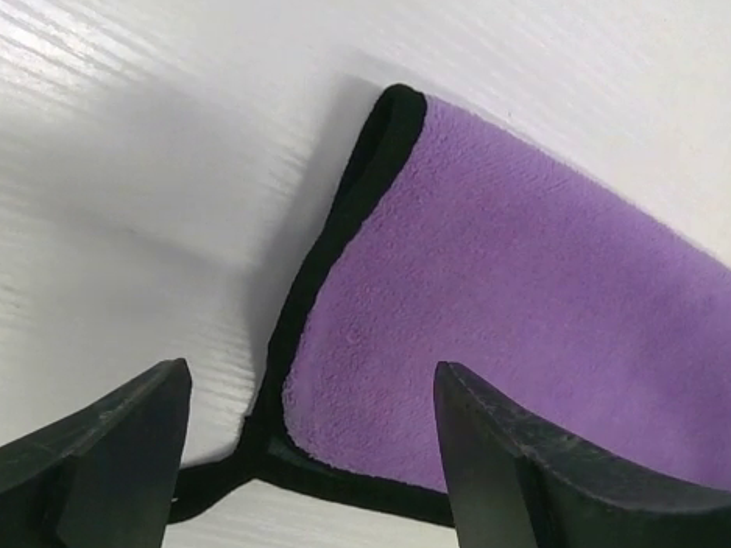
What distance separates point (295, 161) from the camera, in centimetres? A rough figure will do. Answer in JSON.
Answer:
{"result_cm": 19}
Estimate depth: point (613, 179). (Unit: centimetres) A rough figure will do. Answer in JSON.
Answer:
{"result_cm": 24}
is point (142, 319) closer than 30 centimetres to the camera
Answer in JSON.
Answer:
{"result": true}
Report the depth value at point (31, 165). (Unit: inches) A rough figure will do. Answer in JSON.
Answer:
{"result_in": 6}
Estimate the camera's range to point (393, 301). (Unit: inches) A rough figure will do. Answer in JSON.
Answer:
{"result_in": 8}
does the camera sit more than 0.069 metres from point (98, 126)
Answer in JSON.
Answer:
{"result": true}
